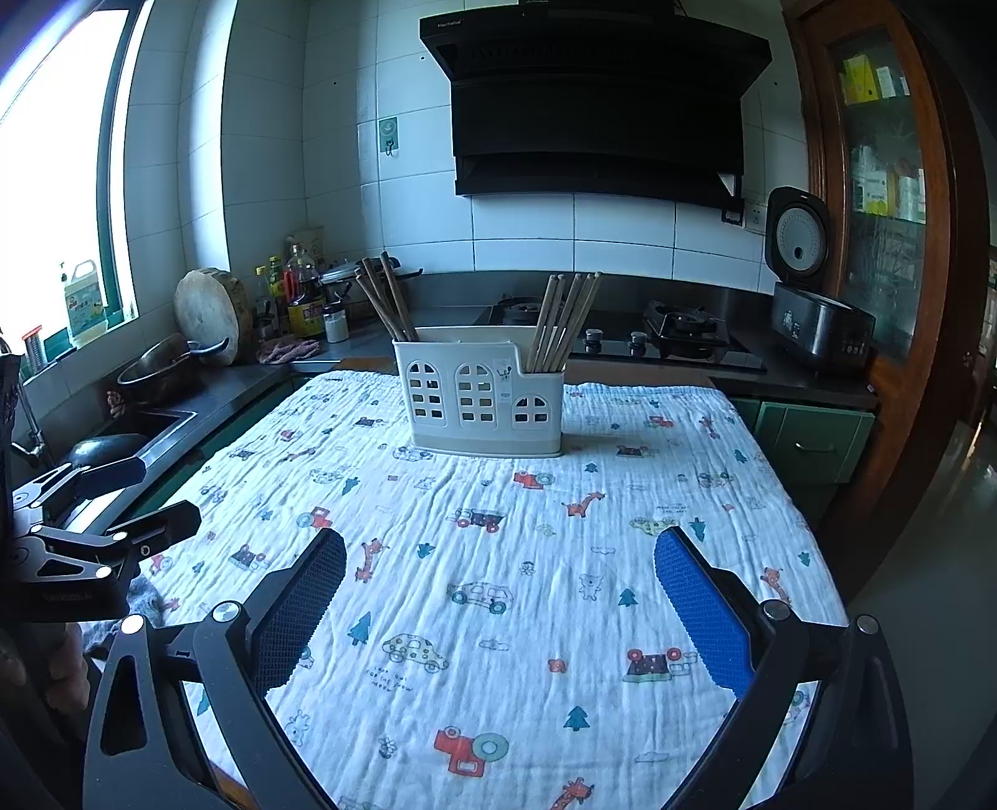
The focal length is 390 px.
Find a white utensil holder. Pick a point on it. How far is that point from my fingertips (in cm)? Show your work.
Where the fingertips would meet: at (499, 530), depth ≈ 12.9 cm
White utensil holder: at (472, 400), depth ≈ 43.7 cm
Ahead = object depth − fingertip depth = 43.7 − 12.9 = 30.8 cm
Right of the fingertips ≈ -2.9 cm
Down from the fingertips ≈ -6.3 cm
Straight-line distance = √(ahead² + right² + down²) = √(30.8² + (-2.9)² + (-6.3)²) = 31.6 cm
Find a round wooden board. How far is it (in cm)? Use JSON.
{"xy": [212, 310], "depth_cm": 79.8}
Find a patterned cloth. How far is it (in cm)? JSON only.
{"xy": [500, 650], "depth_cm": 24.4}
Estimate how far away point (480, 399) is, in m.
0.43
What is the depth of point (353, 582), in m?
0.30
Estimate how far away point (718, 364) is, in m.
0.78
